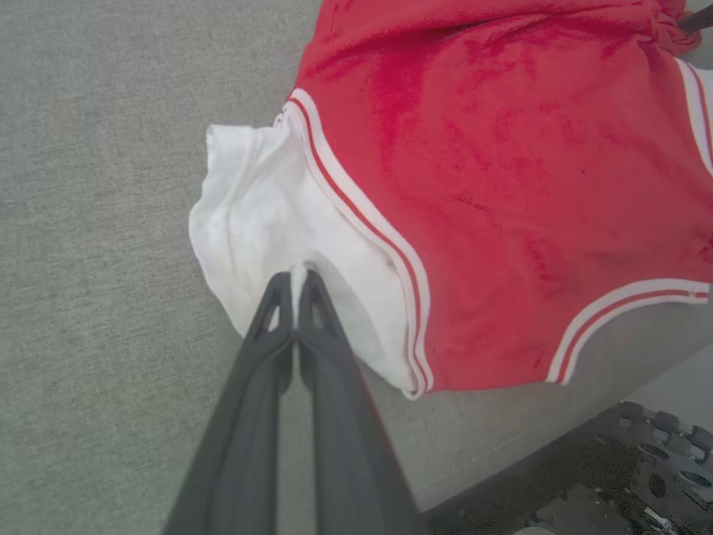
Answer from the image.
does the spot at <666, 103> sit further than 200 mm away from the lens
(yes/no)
Yes.
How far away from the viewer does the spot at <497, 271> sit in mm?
197 mm.
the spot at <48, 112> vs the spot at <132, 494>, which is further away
The spot at <48, 112>.
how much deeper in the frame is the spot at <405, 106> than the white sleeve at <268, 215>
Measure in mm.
47 mm.
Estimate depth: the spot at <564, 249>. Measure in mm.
209 mm.
